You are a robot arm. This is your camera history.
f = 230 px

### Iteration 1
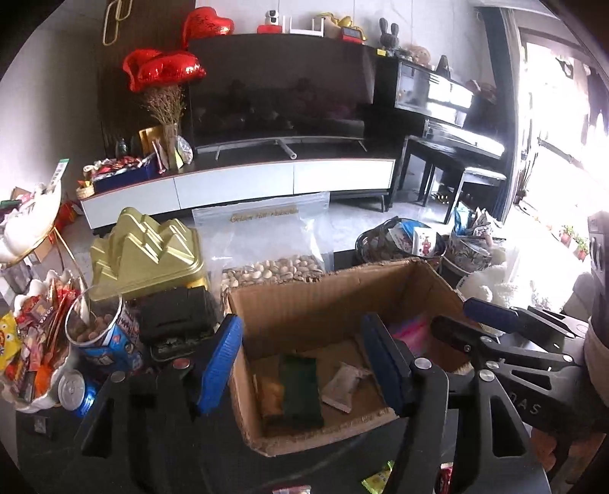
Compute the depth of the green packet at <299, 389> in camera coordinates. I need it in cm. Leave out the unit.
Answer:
25.7
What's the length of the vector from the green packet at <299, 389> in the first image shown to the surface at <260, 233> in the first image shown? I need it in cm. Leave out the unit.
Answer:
22.5
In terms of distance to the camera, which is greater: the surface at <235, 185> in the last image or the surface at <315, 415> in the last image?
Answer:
surface at <235, 185> in the last image

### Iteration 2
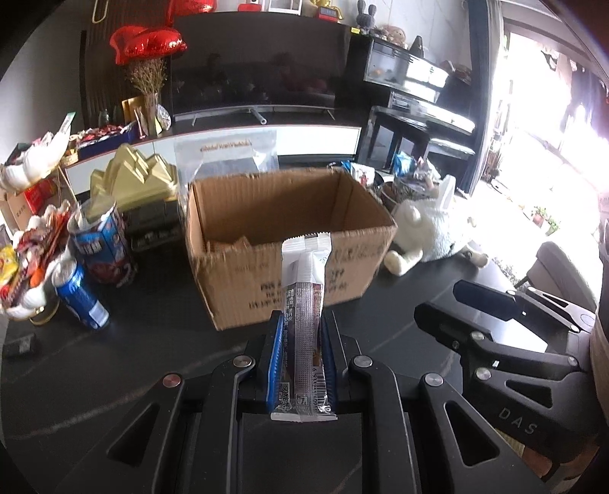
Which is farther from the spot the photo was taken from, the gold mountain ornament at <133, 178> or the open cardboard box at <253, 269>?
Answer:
gold mountain ornament
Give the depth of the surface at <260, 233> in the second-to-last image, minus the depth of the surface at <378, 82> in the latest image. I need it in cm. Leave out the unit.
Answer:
-93.1
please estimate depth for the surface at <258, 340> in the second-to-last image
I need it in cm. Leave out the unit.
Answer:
26.6
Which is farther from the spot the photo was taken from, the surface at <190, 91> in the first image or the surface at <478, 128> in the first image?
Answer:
surface at <478, 128> in the first image
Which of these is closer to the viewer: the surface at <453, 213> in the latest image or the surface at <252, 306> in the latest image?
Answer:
surface at <252, 306> in the latest image
